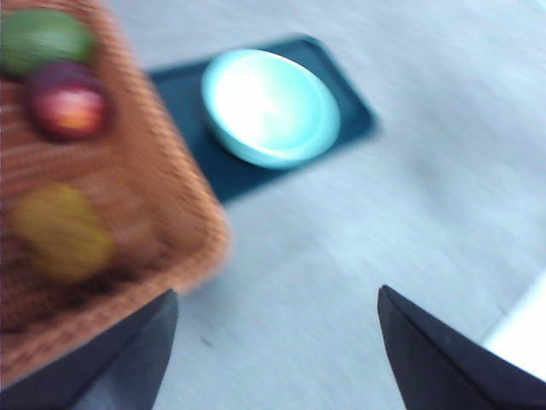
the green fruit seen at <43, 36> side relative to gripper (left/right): Left
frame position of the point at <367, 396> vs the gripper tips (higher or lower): Lower
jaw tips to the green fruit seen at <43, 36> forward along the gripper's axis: 22.6 centimetres
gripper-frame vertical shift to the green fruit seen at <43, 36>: 8.9 centimetres up
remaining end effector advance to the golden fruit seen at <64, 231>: 12.6 centimetres
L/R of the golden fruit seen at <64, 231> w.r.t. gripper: Left
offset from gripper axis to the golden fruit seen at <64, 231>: 14.0 centimetres left, 3.4 centimetres down
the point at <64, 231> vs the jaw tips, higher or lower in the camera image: Higher
